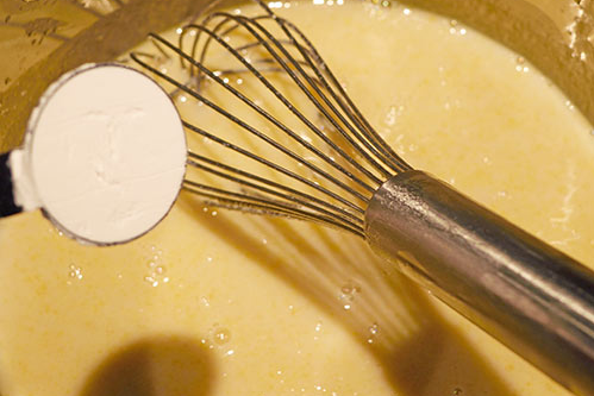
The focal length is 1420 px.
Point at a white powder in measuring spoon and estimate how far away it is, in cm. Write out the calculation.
Location: (102, 155)
Opposite edges: (67, 233), (138, 71)
Apparent size = sqrt((138 - 67)^2 + (233 - 71)^2) = 177 px
Physical size: about 4.2 cm
Depth = focal length * physical size / apparent size = 1420 * 4.2 / 177 = 33.7 cm
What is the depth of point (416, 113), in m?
0.463
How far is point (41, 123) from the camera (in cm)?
33.0
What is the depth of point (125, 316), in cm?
42.4
